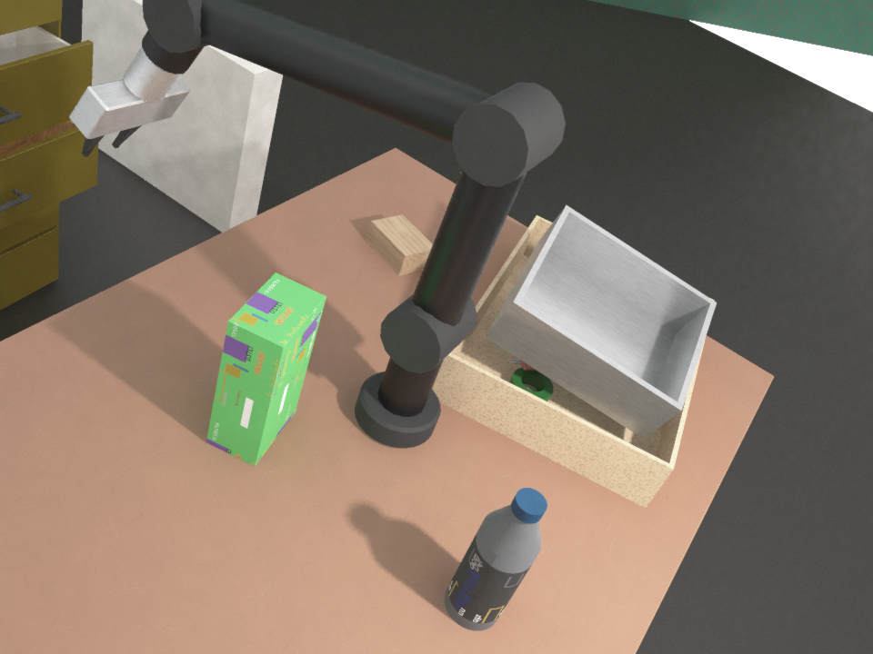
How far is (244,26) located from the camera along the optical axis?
892 mm

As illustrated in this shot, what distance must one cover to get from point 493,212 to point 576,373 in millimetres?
316

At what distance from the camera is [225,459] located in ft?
3.041

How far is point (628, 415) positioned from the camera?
107.1 cm

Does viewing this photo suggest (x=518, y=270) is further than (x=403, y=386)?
Yes

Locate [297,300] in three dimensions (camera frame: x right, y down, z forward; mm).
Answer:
(-140, -27, 874)

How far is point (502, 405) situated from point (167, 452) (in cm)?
39.1

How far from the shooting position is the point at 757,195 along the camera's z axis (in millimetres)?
3580

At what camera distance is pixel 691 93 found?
4268 millimetres

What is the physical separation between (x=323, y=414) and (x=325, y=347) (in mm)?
116

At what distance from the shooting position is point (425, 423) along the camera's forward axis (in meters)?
1.002

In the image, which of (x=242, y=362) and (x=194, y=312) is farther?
(x=194, y=312)

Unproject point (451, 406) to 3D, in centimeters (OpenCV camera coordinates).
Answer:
(1.9, 10.0, 108.3)

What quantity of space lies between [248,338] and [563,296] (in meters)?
0.488

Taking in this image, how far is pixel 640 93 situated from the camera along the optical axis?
407.0 cm

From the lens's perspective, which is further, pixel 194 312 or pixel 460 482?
pixel 194 312

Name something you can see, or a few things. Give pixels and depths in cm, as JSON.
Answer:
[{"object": "block", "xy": [398, 243], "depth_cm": 125.3}, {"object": "bin", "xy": [607, 319], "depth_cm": 117.1}]

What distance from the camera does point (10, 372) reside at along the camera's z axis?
0.930m
